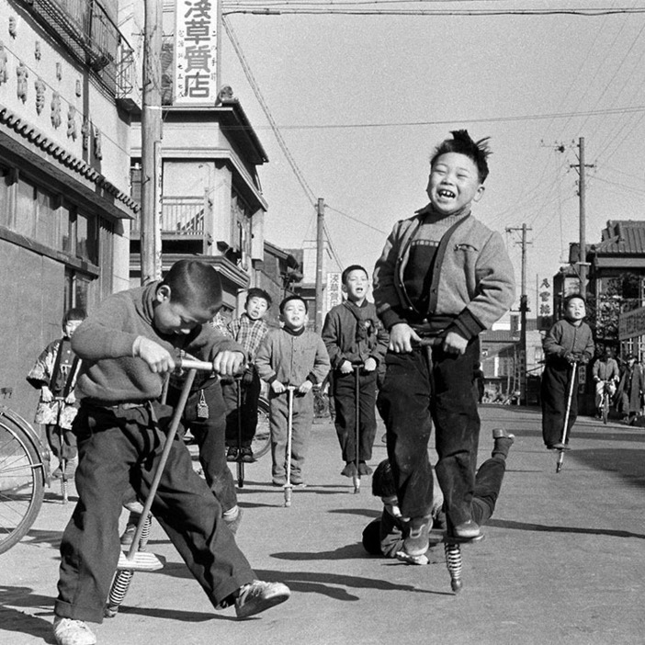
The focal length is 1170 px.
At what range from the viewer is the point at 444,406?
202 inches

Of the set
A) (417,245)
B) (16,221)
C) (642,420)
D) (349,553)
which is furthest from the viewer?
(642,420)

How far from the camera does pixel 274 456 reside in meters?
10.3

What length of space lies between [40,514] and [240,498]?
6.03 feet

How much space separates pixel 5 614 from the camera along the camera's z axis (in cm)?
503

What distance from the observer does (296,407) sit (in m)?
10.4

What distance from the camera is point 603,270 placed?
68.0 meters

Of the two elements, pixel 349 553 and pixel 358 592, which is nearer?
pixel 358 592

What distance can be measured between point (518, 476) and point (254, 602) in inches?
302

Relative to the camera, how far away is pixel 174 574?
6016 mm

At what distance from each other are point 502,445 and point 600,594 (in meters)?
1.06

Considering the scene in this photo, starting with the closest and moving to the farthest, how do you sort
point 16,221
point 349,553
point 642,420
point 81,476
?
1. point 81,476
2. point 349,553
3. point 16,221
4. point 642,420

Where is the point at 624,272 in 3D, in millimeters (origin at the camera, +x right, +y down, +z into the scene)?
(16859, -2797, 65625)

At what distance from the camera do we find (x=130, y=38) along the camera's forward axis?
20.6 meters

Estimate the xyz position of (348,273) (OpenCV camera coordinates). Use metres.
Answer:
(0.23, -0.43, 10.23)

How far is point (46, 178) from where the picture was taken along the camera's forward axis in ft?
49.8

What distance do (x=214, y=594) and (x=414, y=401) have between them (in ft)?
4.12

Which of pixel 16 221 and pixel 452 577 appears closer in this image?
pixel 452 577

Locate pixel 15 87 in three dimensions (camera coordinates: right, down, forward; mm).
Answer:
(-3613, -2760, 13812)

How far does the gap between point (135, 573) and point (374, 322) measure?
181 inches

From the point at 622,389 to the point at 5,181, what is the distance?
22.0 m

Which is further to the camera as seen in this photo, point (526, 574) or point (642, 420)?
point (642, 420)

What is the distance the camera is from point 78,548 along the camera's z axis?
170 inches
